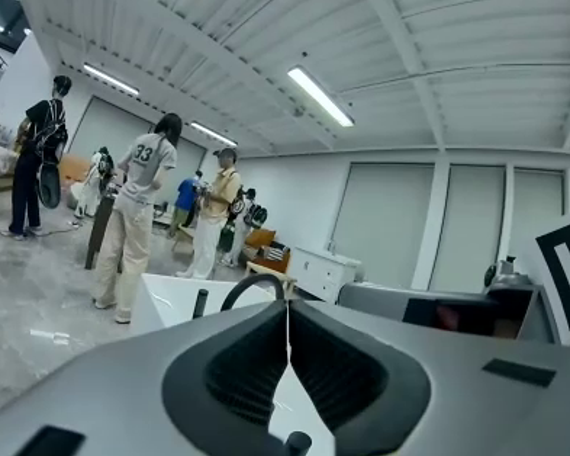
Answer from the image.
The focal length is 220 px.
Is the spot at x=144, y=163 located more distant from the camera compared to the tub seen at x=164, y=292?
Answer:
Yes.
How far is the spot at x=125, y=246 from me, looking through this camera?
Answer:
About 1.37 meters.
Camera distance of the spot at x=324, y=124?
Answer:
About 3.57 meters.
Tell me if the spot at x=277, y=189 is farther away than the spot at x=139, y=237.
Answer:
Yes.
